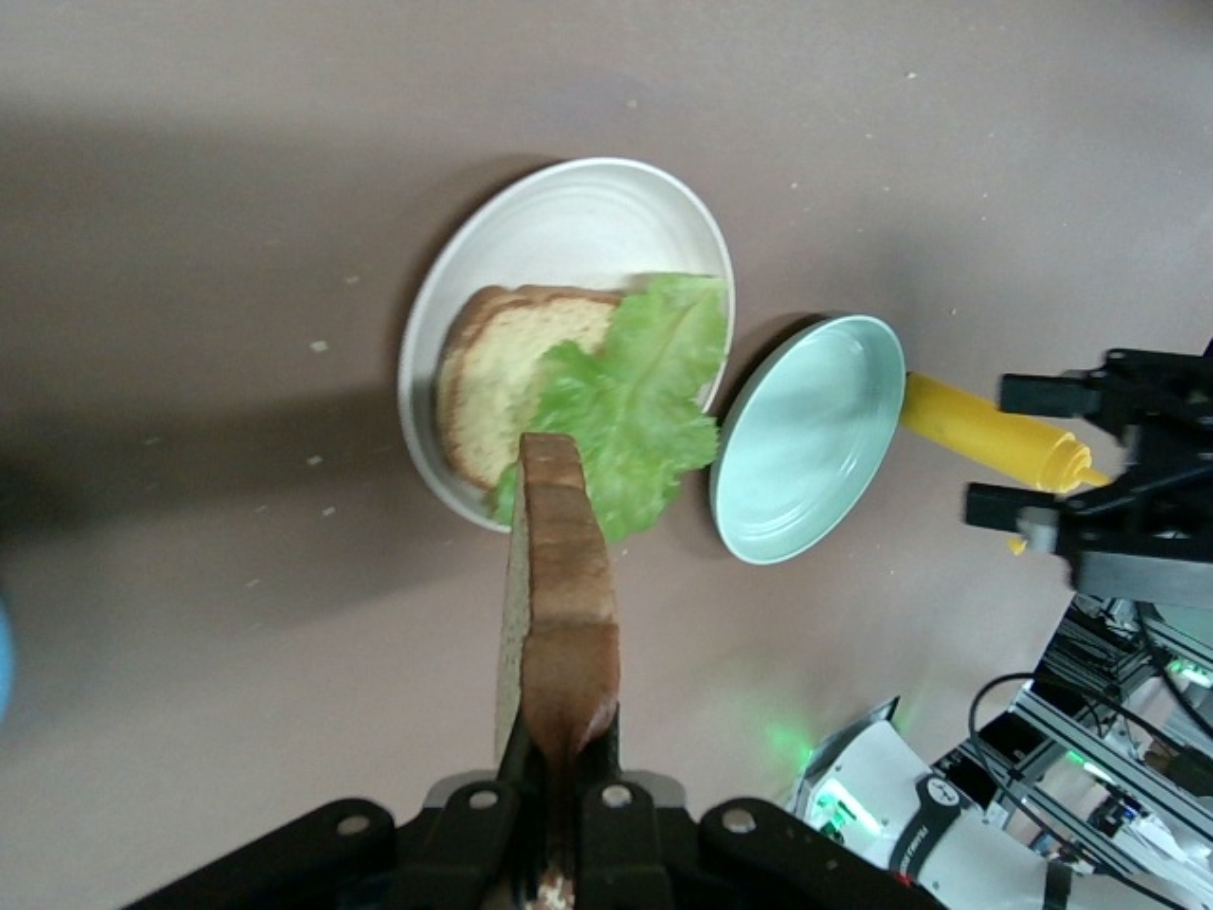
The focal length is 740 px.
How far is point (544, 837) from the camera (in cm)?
12.9
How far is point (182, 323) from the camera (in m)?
0.277
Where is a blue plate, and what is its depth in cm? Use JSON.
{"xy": [810, 425], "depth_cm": 56.0}
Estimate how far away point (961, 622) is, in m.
1.020
